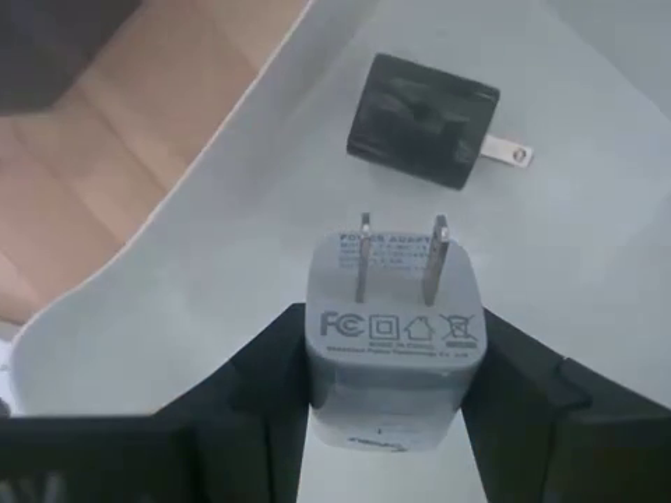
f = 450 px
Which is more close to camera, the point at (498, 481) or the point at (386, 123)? That's the point at (498, 481).
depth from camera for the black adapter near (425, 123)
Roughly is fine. About 14 centimeters.
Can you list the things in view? White plug adapter, black plug adapter, pale surface, brown surface, dark gripper fingers
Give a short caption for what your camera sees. Gripper holding a white power adapter
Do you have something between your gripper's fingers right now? Yes, I'm gripping something between my fingers.
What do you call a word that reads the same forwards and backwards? A word that reads the same in both directions is called a palindrome.
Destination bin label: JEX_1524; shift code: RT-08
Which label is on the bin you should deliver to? The destination bin label is JEX_1524.
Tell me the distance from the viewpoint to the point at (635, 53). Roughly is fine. The camera is 14 centimeters from the point at (635, 53).
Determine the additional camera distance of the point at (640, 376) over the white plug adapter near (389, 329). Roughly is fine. The gap is 10 centimeters.
